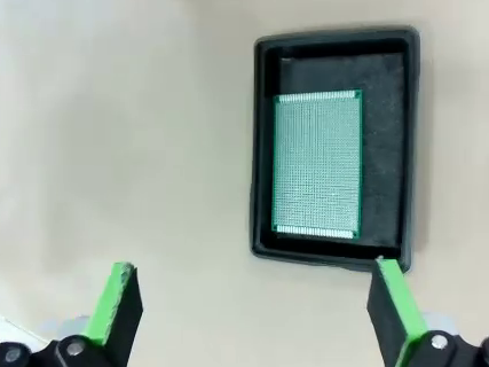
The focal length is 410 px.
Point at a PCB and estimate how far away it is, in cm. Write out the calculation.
Location: (317, 164)
Endpoints: (316, 92), (316, 236)
Span in the image = 236 - 92 = 144 px
Actual span ≈ 12.3 cm
Depth = focal length * actual span / span in the image = 410 * 12.3 / 144 = 35.0 cm
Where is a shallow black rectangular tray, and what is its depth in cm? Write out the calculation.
Location: (268, 148)
Endpoints: (331, 265), (337, 30)
Span in the image = sqrt((337 - 331)^2 + (265 - 30)^2) = 235 px
Actual span ≈ 19.1 cm
Depth = focal length * actual span / span in the image = 410 * 19.1 / 235 = 33.3 cm
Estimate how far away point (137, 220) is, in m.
0.450
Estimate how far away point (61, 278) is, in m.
0.520
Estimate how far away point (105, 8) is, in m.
0.477
